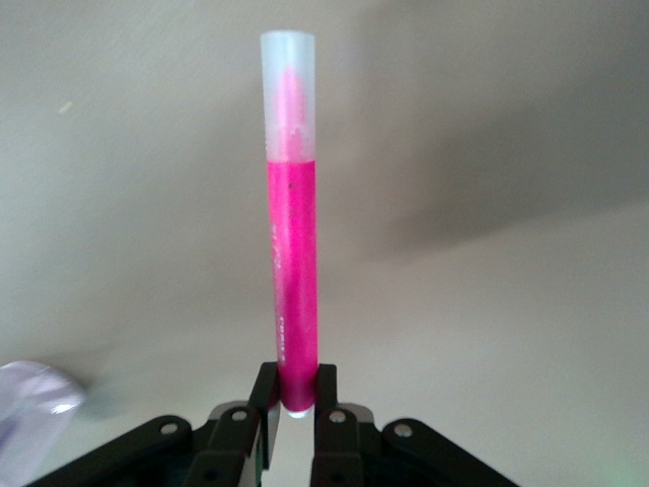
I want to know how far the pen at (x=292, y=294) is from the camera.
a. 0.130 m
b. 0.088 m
a
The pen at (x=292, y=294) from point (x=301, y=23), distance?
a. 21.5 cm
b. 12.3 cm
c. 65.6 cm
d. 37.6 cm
b
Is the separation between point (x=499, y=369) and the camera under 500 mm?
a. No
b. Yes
b
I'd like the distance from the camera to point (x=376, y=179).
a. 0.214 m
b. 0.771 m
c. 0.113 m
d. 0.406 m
a
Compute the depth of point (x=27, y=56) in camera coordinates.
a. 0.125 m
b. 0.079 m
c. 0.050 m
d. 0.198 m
d
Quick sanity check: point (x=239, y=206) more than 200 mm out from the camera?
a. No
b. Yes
b
